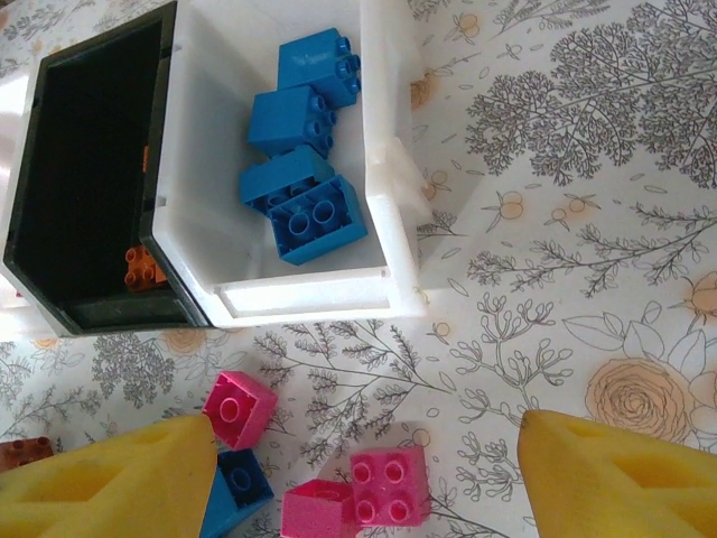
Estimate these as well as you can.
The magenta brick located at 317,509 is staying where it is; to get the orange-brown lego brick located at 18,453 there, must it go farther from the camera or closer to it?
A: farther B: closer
B
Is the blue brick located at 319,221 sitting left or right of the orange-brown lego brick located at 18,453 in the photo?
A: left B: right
B
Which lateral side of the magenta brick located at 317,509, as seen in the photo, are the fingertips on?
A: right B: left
A
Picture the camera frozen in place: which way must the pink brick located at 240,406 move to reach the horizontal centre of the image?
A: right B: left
A
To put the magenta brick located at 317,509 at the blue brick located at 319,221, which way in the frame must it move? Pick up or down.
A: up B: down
A
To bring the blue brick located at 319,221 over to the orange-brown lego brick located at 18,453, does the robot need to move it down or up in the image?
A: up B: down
B
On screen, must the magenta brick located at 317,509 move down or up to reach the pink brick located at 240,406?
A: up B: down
A
